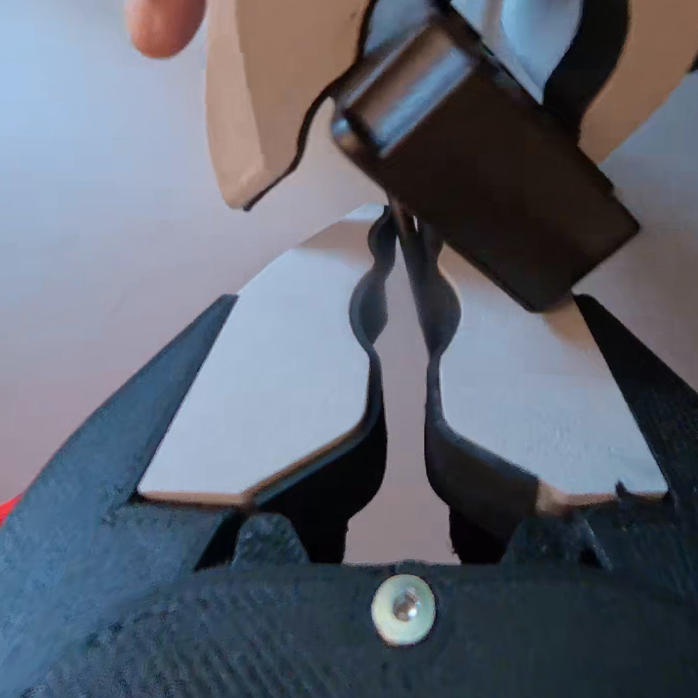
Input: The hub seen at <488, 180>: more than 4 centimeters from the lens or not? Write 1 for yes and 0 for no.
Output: 1
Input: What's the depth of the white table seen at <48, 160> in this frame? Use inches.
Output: Close to 12.3 inches.
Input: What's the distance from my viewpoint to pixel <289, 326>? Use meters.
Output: It's about 0.090 meters away.
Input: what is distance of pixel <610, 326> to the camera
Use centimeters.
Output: Looks like 8.6 centimeters.
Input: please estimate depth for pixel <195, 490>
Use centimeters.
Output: The camera is 7.1 centimeters from pixel <195, 490>.
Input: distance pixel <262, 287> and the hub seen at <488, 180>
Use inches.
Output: Approximately 1.9 inches.
